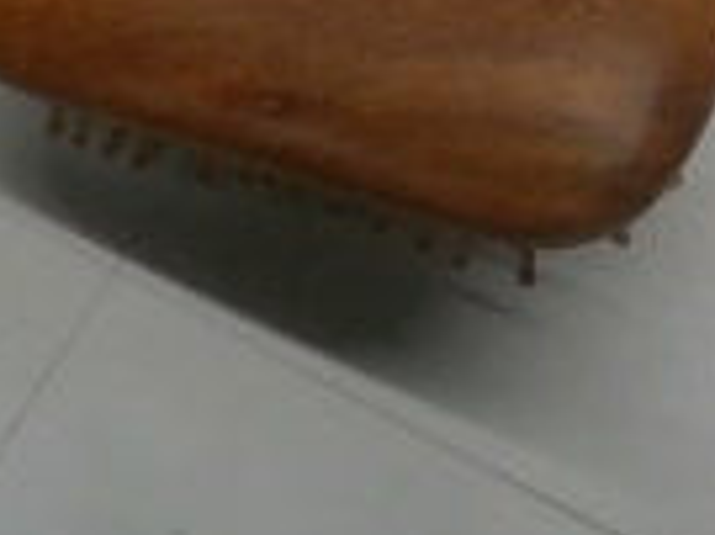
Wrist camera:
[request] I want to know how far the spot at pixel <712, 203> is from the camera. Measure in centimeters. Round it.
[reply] 23
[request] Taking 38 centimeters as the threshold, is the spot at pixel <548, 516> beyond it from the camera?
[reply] no
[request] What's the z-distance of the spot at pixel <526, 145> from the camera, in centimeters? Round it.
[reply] 17
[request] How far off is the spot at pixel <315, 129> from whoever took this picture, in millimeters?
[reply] 175
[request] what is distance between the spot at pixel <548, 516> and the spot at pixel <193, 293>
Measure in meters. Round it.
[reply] 0.07
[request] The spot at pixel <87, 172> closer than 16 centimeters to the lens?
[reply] no
